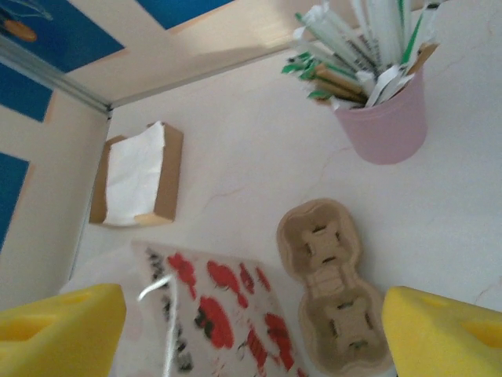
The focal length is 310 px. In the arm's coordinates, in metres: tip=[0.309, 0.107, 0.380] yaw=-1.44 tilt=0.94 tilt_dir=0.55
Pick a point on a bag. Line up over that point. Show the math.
Bag: pixel (219, 314)
Spot straight below the gripper: (390, 304)
Gap right in the picture ≈ -0.151 m
Gap up in the picture ≈ -0.011 m
Picture right, in the arm's axes = (cos(yaw), sin(yaw)) = (cos(-1.44), sin(-1.44)) = (0.130, -0.991)
Picture up, in the arm's axes = (-sin(yaw), cos(yaw)) = (0.991, 0.130)
Move = gap right · picture right + gap up · picture up = -0.151 · (0.130, -0.991) + (-0.011) · (0.991, 0.130) = (-0.031, 0.148) m
New position = tip + move = (0.309, 0.107) + (-0.031, 0.148) = (0.278, 0.255) m
Distance to move = √((-0.031)² + 0.148²) = 0.151 m
Lined up already (within 0.02 m)? 0.151 ≥ 0.02, so no
